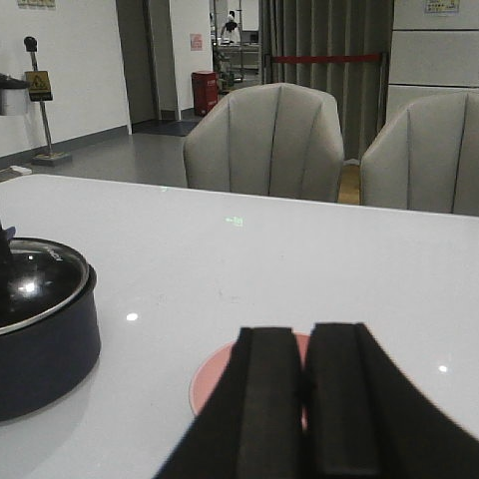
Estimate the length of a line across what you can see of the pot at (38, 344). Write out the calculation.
Actual span: about 17.0 cm
Edges: (37, 239), (37, 408)
Apparent span = 408 - 239 = 169 px
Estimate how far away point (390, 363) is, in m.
0.096
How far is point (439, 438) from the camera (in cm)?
7.3
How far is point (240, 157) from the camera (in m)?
1.470
